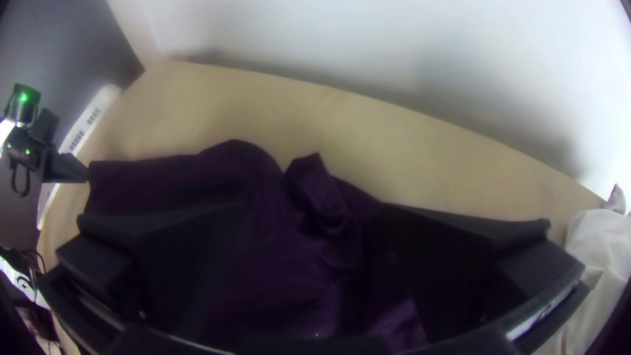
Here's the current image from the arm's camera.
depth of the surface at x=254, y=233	5.6 inches
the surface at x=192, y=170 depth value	8.3 inches
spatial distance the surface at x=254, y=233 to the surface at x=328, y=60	14.2 inches
